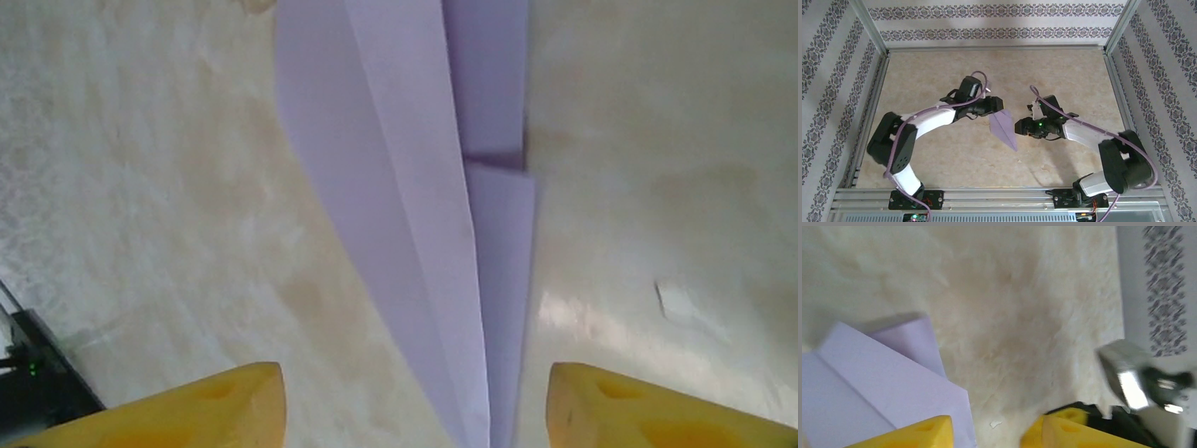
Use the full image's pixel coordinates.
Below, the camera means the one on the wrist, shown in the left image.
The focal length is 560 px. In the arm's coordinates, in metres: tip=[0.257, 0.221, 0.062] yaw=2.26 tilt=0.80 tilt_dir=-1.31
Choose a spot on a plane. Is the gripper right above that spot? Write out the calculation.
Plane: at (399, 147)
Going straight down, the gripper lands at: (566, 306)
Offset right in the picture: about -0.053 m
Offset up in the picture: about 0.035 m
Picture right, in the arm's axes = (cos(yaw), sin(yaw)) = (cos(2.26), sin(2.26)) = (-0.636, 0.772)
Picture up, in the arm's axes = (-sin(yaw), cos(yaw)) = (-0.772, -0.636)
Move = offset right * picture right + offset up * picture up = -0.053 * (-0.636, 0.772) + 0.035 * (-0.772, -0.636) = (0.007, -0.063) m
New position = tip + move = (0.257, 0.221) + (0.007, -0.063) = (0.264, 0.158) m
Distance to move = sqrt(0.007^2 + (-0.063)^2) = 0.063 m
Lined up (within 0.02 m)? 0.063 >= 0.02, so no
